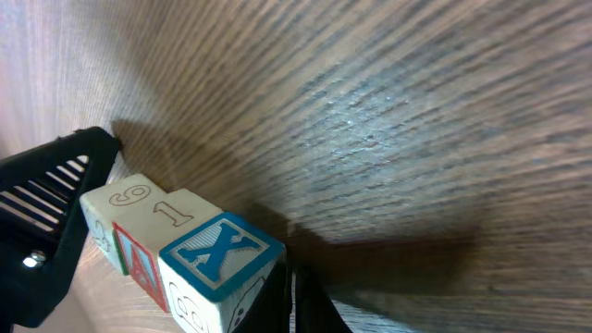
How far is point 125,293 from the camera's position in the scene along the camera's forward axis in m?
0.30

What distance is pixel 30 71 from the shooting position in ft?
0.75

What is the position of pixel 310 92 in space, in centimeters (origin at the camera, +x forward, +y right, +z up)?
(7.1, 0.4, 1.7)

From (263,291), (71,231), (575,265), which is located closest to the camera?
(575,265)

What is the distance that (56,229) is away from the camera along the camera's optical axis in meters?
0.14

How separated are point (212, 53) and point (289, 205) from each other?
5.0cm

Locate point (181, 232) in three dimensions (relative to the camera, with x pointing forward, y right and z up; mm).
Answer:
(103, -38, -23)

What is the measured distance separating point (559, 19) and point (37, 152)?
0.17 m

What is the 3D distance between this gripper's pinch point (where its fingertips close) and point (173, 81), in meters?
0.08

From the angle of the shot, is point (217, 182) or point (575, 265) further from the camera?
point (217, 182)

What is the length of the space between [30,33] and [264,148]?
0.21 m

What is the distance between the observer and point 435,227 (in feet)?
0.21

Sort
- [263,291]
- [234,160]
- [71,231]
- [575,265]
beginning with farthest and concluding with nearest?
1. [71,231]
2. [234,160]
3. [263,291]
4. [575,265]

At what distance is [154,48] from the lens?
0.349 ft

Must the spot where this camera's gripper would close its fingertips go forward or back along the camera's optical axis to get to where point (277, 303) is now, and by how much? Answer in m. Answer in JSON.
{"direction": "back", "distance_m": 0.028}

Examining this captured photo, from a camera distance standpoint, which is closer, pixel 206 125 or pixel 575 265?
pixel 575 265

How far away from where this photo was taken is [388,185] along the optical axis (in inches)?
2.61

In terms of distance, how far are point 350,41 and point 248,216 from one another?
2.71 inches

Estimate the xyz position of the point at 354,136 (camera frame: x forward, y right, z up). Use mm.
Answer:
(67, 14, 7)

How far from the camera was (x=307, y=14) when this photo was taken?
6.4 centimetres

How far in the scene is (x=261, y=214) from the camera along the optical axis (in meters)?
0.10

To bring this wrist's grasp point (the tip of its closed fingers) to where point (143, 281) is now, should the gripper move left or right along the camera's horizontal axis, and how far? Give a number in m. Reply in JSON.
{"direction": "left", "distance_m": 0.056}

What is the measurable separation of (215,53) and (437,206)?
0.07 metres

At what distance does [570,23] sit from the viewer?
40mm

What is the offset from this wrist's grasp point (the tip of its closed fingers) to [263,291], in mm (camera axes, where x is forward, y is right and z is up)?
(-23, -7, 5)

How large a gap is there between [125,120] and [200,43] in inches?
3.11
